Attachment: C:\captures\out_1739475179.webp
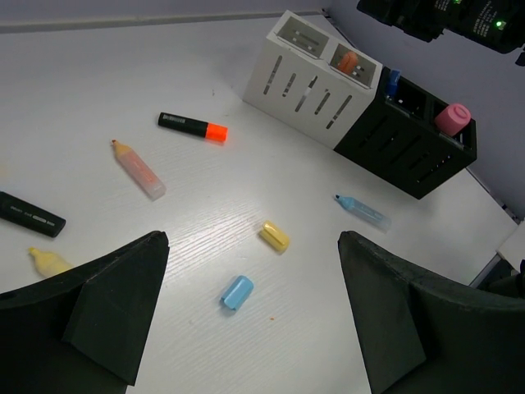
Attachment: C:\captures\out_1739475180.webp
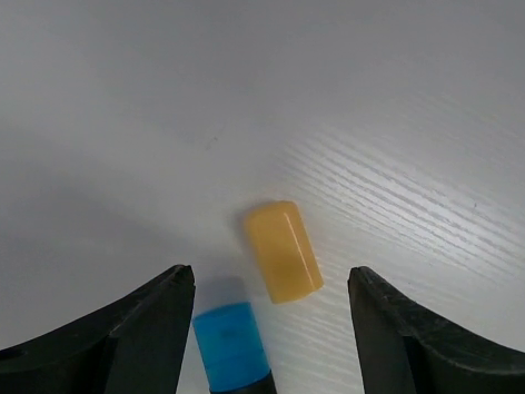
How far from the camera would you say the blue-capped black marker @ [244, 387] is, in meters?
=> approximately 0.175 meters
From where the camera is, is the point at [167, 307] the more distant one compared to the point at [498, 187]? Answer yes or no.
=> no
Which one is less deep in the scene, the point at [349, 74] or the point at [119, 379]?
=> the point at [119, 379]
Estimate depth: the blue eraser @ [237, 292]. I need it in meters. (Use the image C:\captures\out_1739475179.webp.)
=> approximately 0.383 meters
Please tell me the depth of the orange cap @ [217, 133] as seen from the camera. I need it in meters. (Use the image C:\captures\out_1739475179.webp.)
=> approximately 0.496 meters
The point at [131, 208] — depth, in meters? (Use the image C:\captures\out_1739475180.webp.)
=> approximately 0.187 meters
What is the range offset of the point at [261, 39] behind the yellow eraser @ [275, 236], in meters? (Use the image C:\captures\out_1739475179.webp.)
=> approximately 0.253 meters
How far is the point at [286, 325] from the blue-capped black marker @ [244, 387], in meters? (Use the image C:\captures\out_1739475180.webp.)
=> approximately 0.032 meters
